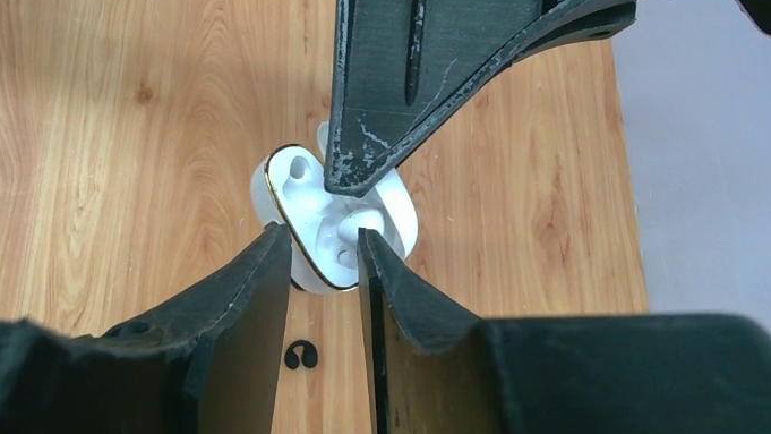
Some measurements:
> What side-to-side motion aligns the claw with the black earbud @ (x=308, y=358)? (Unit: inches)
left by 0.9 inches
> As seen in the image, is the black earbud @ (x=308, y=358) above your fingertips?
no
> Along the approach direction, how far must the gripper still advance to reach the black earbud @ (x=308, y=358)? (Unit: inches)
roughly 2.3 inches
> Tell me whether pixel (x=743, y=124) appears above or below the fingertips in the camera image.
above
